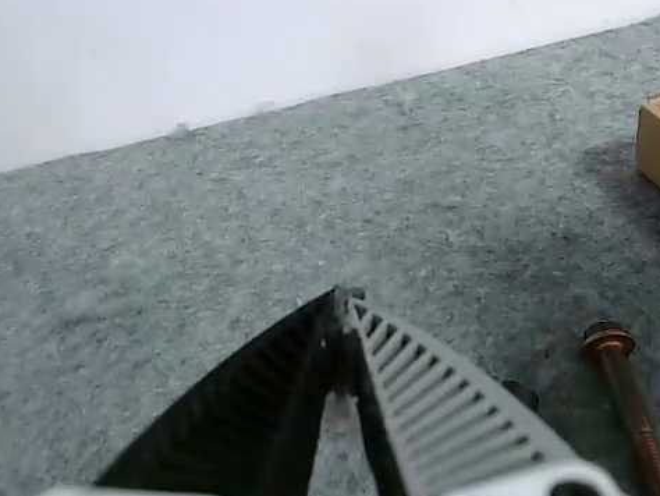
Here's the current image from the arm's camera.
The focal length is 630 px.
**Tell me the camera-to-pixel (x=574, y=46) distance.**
0.47 m.

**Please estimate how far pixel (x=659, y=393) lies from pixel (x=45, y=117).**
0.41 m.

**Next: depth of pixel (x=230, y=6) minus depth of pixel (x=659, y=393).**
0.19 m.

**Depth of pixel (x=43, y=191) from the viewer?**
0.43 m.

